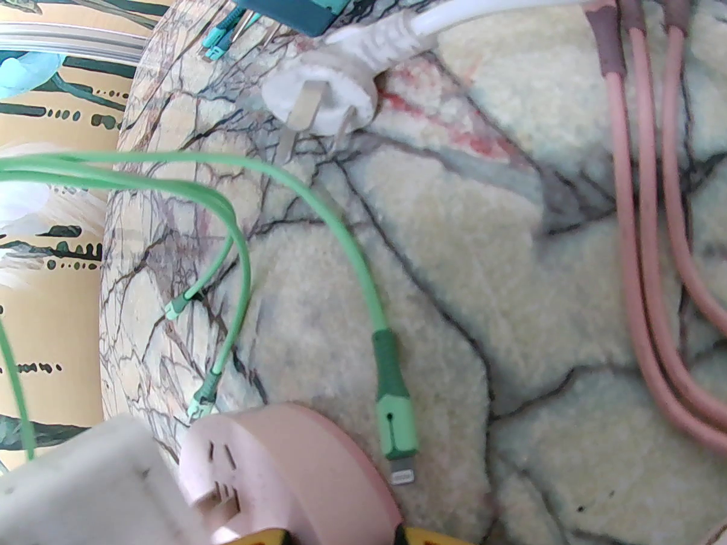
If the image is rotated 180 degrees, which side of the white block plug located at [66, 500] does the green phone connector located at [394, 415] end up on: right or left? left
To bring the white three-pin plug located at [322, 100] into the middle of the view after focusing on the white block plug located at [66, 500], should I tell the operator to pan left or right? right
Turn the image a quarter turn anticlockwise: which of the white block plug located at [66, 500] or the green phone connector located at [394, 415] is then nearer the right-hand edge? the white block plug
